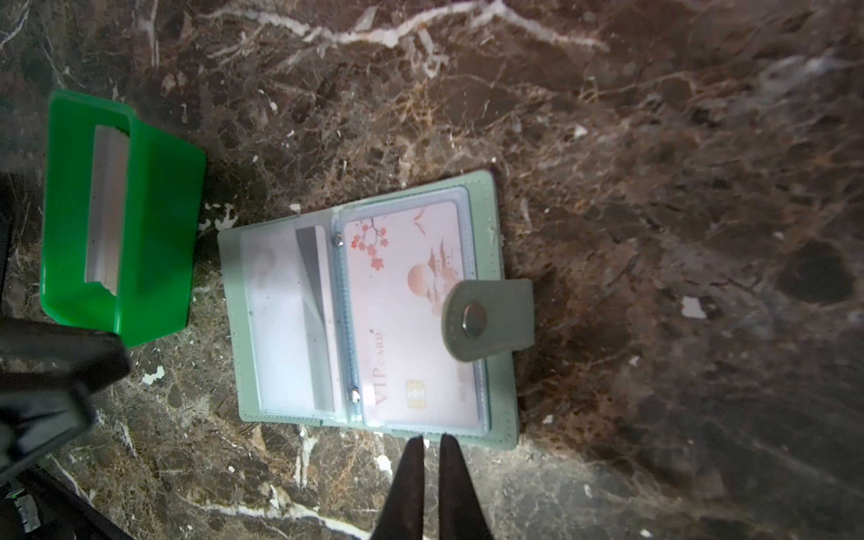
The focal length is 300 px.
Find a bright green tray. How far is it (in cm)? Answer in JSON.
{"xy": [145, 313], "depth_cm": 17.9}
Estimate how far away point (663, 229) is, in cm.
10.2
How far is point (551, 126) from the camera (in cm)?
11.4
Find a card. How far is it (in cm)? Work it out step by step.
Location: (406, 265)
Edge pixels: (400, 211), (422, 426)
Span in pixels = √((422 - 400)² + (426 - 211)²) = 216 px
Actual span ≈ 8.8 cm
Depth = focal length × actual span / span in pixels = 300 × 8.8 / 216 = 12.2 cm
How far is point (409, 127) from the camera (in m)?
0.136
